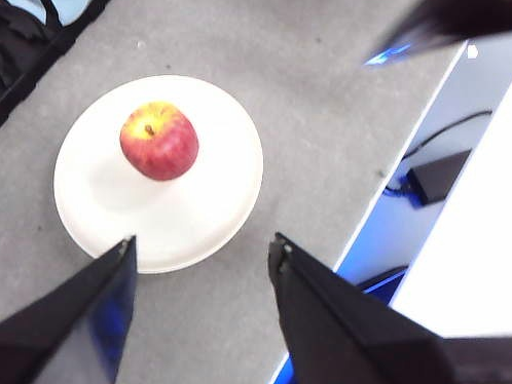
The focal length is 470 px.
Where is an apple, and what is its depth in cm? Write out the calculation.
Location: (158, 139)
Edges: (131, 113), (187, 169)
Size in the image = √((187 - 131)² + (169 - 113)²) = 79 px
Actual size ≈ 7.4 cm
Distance from the camera = focal length · actual size / size in the image = 470 · 7.4 / 79 = 44.0 cm
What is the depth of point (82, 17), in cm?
54.5
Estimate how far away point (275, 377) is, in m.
0.385
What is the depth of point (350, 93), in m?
0.479
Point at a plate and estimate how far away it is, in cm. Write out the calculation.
Location: (181, 219)
Edges: (64, 140), (254, 204)
Size in the image = √((254 - 64)² + (204 - 140)²) = 200 px
Actual size ≈ 20.0 cm
Distance from the camera = focal length · actual size / size in the image = 470 · 20.0 / 200 = 47.0 cm
